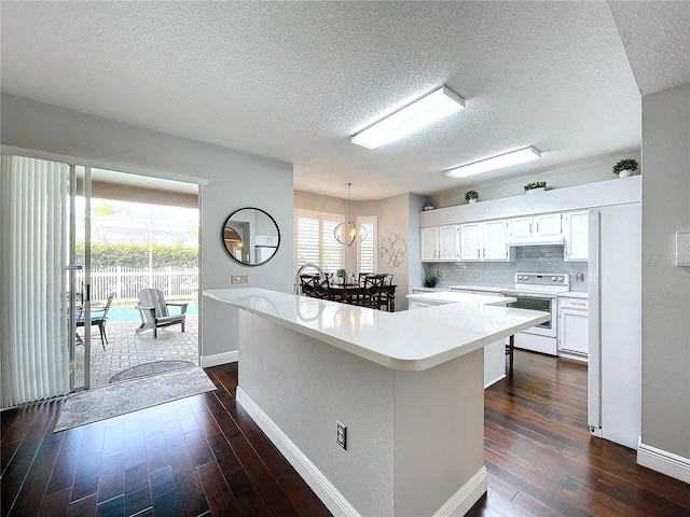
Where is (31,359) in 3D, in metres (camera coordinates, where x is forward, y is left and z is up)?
(2.54, 2.70, -0.87)

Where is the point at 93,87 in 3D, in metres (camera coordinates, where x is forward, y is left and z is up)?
(2.31, 1.98, 1.34)

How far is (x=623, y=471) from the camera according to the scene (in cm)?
174

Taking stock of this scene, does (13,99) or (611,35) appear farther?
(13,99)

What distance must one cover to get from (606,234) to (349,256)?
4906mm

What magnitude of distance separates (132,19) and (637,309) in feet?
11.7

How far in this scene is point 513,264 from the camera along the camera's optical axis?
16.4ft

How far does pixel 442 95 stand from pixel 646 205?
60.1 inches

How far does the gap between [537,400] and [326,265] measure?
430 centimetres

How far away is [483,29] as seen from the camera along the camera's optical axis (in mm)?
1686

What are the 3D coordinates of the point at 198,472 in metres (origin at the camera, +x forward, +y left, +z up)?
(1.75, 0.87, -1.27)

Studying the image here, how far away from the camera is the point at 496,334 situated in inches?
44.4

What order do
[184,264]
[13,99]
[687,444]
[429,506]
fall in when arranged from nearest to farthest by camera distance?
[429,506], [687,444], [13,99], [184,264]

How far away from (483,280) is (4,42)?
20.1 feet

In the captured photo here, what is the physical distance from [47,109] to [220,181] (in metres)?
1.53

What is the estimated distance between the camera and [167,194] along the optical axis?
5.65m

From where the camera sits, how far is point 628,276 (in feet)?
6.55

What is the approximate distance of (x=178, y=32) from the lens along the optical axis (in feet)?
5.67

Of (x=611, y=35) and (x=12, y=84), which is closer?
(x=611, y=35)

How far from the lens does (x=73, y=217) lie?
2.75 m

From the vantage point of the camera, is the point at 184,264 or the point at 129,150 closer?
the point at 129,150

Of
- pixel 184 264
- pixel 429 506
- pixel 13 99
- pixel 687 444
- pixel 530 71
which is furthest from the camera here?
pixel 184 264

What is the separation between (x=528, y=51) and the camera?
1854mm
